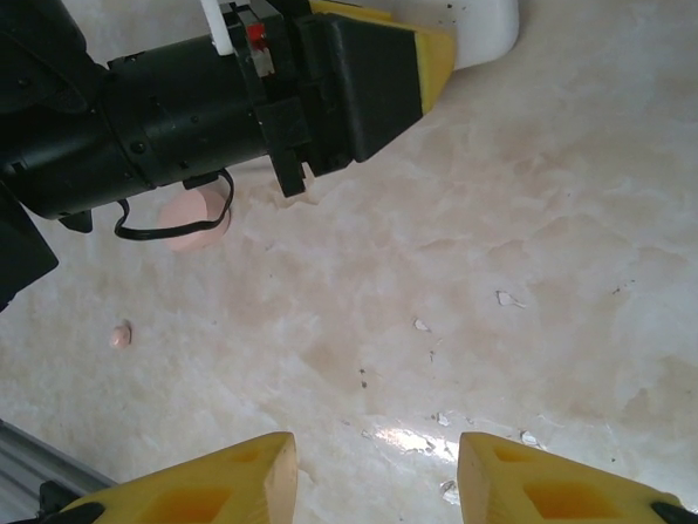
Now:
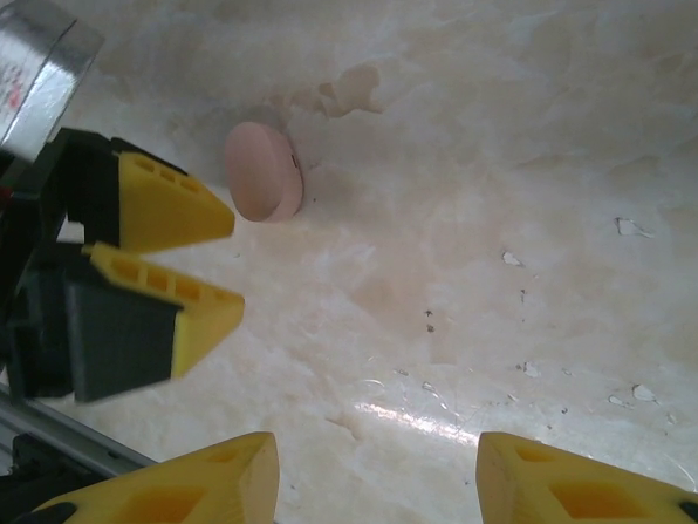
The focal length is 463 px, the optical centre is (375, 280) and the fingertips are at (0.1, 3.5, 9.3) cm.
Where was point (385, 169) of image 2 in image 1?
[322, 250]
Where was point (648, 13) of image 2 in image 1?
[504, 127]
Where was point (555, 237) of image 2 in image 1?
[453, 307]
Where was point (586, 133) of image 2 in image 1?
[468, 221]
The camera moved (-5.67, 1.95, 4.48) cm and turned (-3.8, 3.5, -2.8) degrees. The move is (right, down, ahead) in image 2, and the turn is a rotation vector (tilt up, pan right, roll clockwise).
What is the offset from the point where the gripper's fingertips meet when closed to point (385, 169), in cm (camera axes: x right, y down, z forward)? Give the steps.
In image 1: (322, 250)
Lens distortion: small
Without the rotation = (322, 250) rotated by (3.8, -3.5, 2.8) degrees = (295, 215)
Shift in x = 295 - 385 = -90 px
Pixels from centre = 295 - 375 = -80 px
Depth = (focal length · move right - pixels from centre · move ahead) / shift = (463 · (-5.67) - (-80) · 4.48) / (-90) = (-2625.21 - (-358.4)) / (-90) = -2266.81 / (-90) = 25.2 cm
Right of the camera = (x - centre x) · depth / focal length = (385 - 375) · 25.2 / 463 = 0.5 cm
Down from the camera = (y - centre y) · depth / focal length = (169 - 280) · 25.2 / 463 = -6.0 cm
Offset = (right, down, depth) - fingertips = (0.5, -6.0, 25.2) - (0.1, 3.5, 9.3) = (0.4, -9.5, 15.9) cm
Between the fingers? no
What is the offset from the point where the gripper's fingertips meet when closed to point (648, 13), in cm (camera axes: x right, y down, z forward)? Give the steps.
In image 1: (504, 127)
Lens distortion: small
Without the rotation = (504, 127) rotated by (3.8, -3.5, 2.8) degrees = (485, 101)
Shift in x = 485 - 648 = -163 px
Pixels from centre = 485 - 375 = 110 px
Depth = (focal length · move right - pixels from centre · move ahead) / shift = (463 · (-5.67) - 110 · 4.48) / (-163) = (-2625.21 - 492.8) / (-163) = -3118.01 / (-163) = 19.1 cm
Right of the camera ≈ 11.5 cm
Down from the camera ≈ -11.2 cm
Offset = (right, down, depth) - fingertips = (11.5, -11.2, 19.1) - (0.1, 3.5, 9.3) = (11.4, -14.7, 9.8) cm
Between the fingers? no
